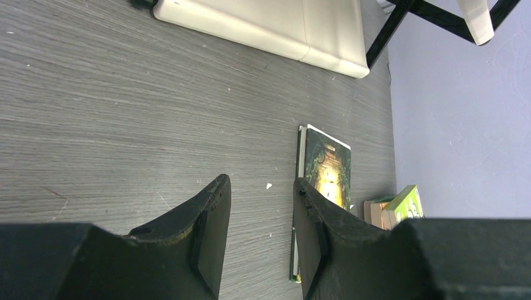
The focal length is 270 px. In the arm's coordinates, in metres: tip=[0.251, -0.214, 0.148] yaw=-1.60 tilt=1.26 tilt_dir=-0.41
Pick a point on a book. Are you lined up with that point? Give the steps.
Book: pixel (323, 152)
Where the gripper would land if it went straight down: (148, 193)
Gap right in the image ≈ 0.263 m
Gap up in the image ≈ 0.074 m
Image right, in the arm's axes = (cos(yaw), sin(yaw)) = (cos(-1.60), sin(-1.60)) = (-0.029, -1.000)
Image up, in the arm's axes = (-sin(yaw), cos(yaw)) = (1.000, -0.029)
Move = gap right * image right + gap up * image up = 0.263 * (-0.029, -1.000) + 0.074 * (1.000, -0.029) = (0.066, -0.265) m
Goal = tip + move = (0.251, -0.214) + (0.066, -0.265) = (0.317, -0.479) m
Distance to move = sqrt(0.066^2 + (-0.265)^2) = 0.273 m
Lined up (within 0.02 m)? 0.273 >= 0.02, so no
